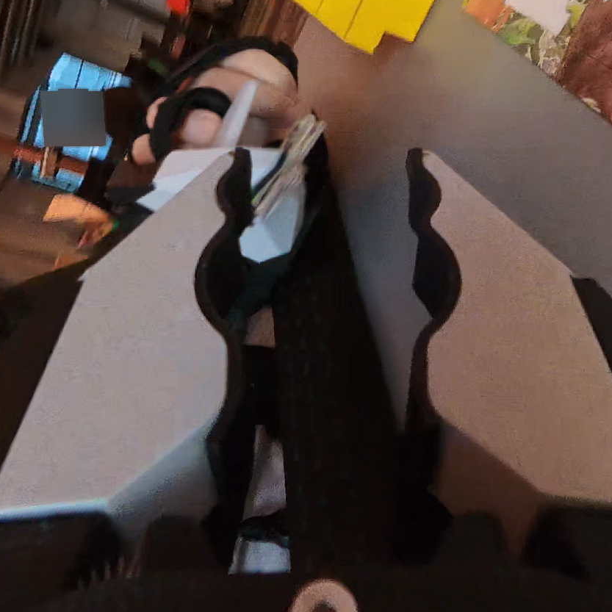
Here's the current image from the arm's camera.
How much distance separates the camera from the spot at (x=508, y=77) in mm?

282 millimetres.

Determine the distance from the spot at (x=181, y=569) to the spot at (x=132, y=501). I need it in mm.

10 millimetres.

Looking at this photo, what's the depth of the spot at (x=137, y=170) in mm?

246 millimetres.

